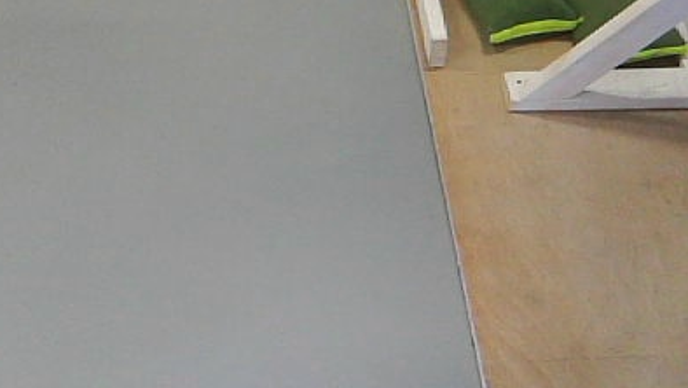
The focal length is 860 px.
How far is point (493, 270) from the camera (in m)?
1.453
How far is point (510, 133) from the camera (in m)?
1.635
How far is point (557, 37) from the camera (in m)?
1.792
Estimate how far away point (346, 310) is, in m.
1.427
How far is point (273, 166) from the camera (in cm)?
160.9
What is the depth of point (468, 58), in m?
1.773
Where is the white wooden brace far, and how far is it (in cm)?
(598, 84), 166.5 cm
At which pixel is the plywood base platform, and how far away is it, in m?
(587, 243), 1.498 m
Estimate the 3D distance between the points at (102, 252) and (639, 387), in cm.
90.2
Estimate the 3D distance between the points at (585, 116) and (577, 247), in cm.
30.7
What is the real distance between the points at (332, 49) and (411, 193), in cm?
41.0
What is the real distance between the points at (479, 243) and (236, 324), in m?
0.438
